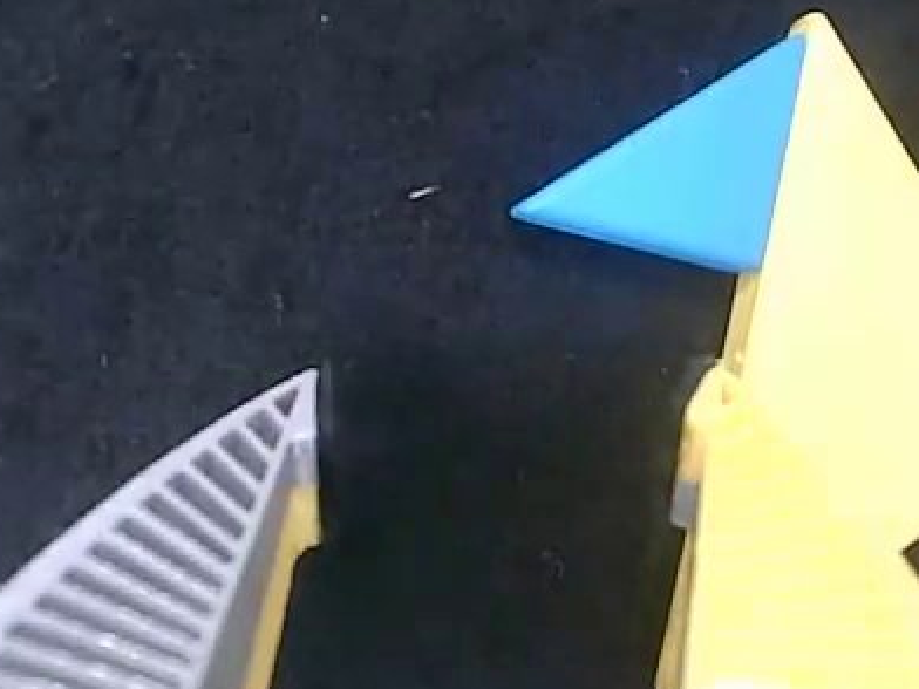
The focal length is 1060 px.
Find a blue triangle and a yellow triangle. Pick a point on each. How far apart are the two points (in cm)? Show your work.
Blue triangle: at (671, 172), depth ~ 14.6 cm
Yellow triangle: at (873, 303), depth ~ 15.1 cm
Difference across the image ~ 3.5 cm
Depth difference = 15.1 - 14.6 = 0.5 cm
Distance = sqrt(difference across the image**2 + depth difference**2) = sqrt(3.5**2 + 0.5**2) = 3.5 cm
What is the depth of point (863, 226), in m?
0.151
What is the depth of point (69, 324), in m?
0.138
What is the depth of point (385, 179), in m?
0.144
